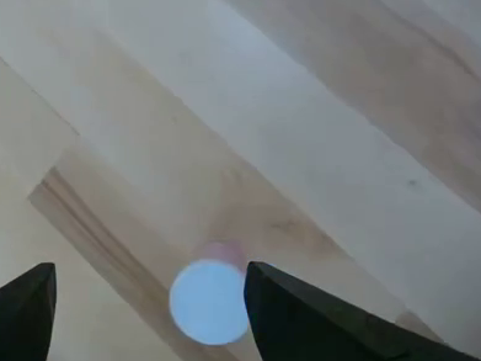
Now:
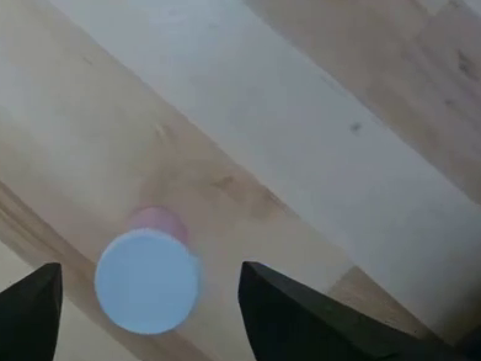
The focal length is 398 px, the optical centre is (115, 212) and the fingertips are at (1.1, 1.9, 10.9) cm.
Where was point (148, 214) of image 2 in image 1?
[214, 248]
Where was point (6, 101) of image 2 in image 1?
[102, 146]
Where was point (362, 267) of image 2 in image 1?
[415, 312]
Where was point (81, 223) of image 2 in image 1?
[157, 251]
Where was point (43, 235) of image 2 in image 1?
[123, 260]
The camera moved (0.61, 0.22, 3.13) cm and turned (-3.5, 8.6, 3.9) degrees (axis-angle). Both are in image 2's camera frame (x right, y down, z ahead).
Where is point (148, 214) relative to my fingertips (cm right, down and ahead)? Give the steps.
Match in image 1: (214, 248)
Lens distortion: small
Without the rotation = (214, 248) rotated by (3.5, -8.6, -3.9) degrees = (154, 218)
Shift in x = 154 - 148 = 6 px, too small to triangulate
Depth by eye ≈ 16.2 cm
Right of the camera = (x - centre x) · depth / focal length = (148 - 115) · 16.2 / 398 = 1.3 cm
Down from the camera = (y - centre y) · depth / focal length = (214 - 212) · 16.2 / 398 = 0.1 cm
From the fingertips = (right, down, depth) - fingertips = (1.3, 0.1, 16.2) - (1.1, 1.9, 10.9) = (0.2, -1.8, 5.3) cm
If I closed now, would that point be between the fingertips? no
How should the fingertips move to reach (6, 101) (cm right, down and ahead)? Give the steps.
Match in image 1: (102, 146)
Lens distortion: small
Without the rotation = (102, 146) rotated by (3.5, -8.6, -3.9) degrees = (35, 122)
Shift in x = 35 - 6 = 29 px
Pixels from centre = 35 - 115 = -80 px
Depth = (focal length · move right - pixels from centre · move ahead) / shift = (398 · 0.61 - (-80) · 3.13) / 29 = (242.78 - (-250.4)) / 29 = 493.18 / 29 = 17.0 cm
Right of the camera = (x - centre x) · depth / focal length = (6 - 115) · 17.0 / 398 = -4.7 cm
Down from the camera = (y - centre y) · depth / focal length = (101 - 212) · 17.0 / 398 = -4.7 cm
From the fingertips = (right, down, depth) - fingertips = (-4.7, -4.7, 17.0) - (1.1, 1.9, 10.9) = (-5.8, -6.6, 6.1) cm
If I closed now, would that point be between the fingertips? no
